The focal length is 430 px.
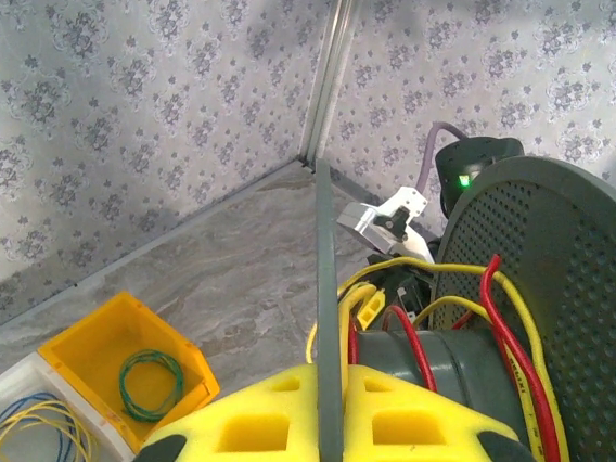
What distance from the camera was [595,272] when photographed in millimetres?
102

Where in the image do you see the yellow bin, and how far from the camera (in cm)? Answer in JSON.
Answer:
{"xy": [176, 341], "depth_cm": 54.4}

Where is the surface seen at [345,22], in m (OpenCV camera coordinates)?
(0.071, -0.395, 0.797)

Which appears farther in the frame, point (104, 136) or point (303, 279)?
point (303, 279)

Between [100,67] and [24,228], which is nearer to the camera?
[100,67]

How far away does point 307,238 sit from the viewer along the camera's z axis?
2.690ft

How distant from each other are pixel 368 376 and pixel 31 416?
21.76 inches

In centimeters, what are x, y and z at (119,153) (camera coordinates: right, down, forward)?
(-26.4, -10.9, 60.3)

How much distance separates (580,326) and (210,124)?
0.683 metres

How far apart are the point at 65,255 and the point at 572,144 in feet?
2.631

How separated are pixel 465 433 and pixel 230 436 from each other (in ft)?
0.121

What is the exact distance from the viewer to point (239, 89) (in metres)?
0.720

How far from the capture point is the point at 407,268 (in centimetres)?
35.8

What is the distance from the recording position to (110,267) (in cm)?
70.0

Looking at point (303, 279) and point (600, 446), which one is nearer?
point (600, 446)

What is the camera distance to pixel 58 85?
18.92 inches

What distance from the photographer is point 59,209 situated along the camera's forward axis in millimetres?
578

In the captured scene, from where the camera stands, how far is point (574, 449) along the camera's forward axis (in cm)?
10.7
